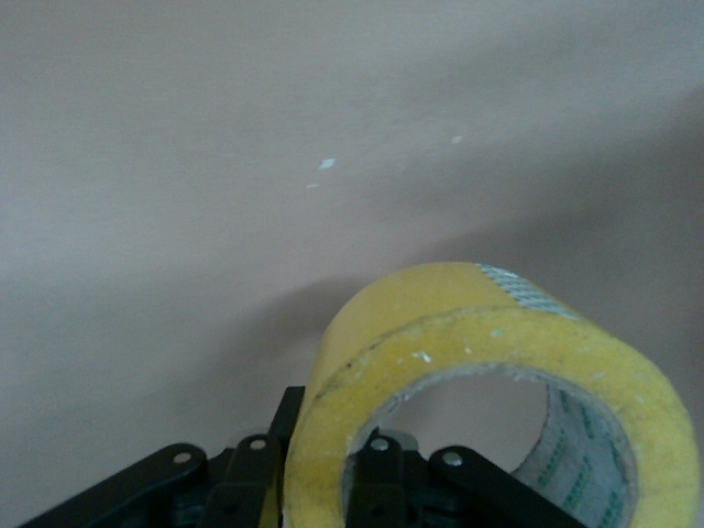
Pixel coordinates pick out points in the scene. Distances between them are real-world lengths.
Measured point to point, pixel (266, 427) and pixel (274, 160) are 14.4 centimetres apart.
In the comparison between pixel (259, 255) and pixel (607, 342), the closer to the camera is pixel (607, 342).
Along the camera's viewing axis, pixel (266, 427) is 23.4 centimetres out.
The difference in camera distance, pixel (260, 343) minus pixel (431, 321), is 12.7 centimetres.
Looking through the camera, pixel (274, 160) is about 21.6 centimetres away.
